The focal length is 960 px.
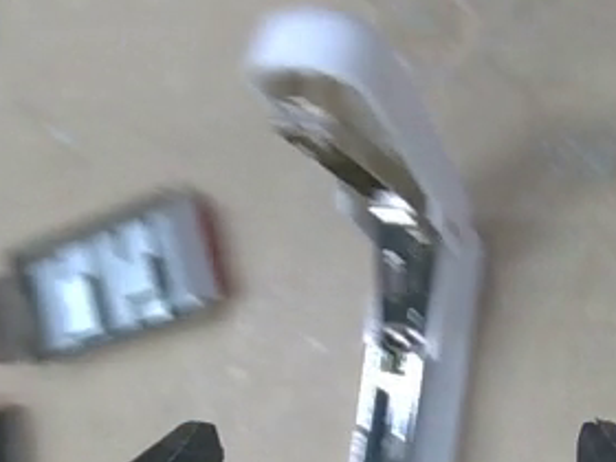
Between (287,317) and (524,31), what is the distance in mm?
120

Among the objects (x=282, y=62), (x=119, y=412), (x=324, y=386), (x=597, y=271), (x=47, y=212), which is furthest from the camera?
(x=47, y=212)

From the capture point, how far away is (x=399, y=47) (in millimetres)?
319

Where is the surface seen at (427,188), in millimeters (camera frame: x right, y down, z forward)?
(31, -11, 245)

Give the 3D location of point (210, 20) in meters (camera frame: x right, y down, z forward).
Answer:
(-0.033, -0.072, 0.350)

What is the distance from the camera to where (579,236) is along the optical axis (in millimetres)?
286

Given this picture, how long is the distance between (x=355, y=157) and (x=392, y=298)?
5.6 cm

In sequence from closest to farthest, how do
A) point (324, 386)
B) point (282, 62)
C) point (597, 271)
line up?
point (282, 62), point (597, 271), point (324, 386)

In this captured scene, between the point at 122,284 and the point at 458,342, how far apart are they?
12.3 centimetres

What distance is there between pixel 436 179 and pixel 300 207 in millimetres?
86

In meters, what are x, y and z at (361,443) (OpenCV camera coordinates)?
(0.016, 0.062, 0.276)

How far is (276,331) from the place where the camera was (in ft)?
1.066

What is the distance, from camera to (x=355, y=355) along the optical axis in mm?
312

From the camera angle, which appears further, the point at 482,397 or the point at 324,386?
the point at 324,386

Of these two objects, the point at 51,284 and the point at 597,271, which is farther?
the point at 51,284

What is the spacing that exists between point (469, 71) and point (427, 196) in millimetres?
74

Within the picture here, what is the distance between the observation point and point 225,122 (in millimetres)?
343

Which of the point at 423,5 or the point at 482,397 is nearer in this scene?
the point at 482,397

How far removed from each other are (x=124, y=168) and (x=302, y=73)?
0.168 m

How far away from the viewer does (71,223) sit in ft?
1.197

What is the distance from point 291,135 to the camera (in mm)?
222

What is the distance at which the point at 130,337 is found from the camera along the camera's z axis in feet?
1.142

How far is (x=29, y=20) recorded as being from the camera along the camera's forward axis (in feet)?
1.258
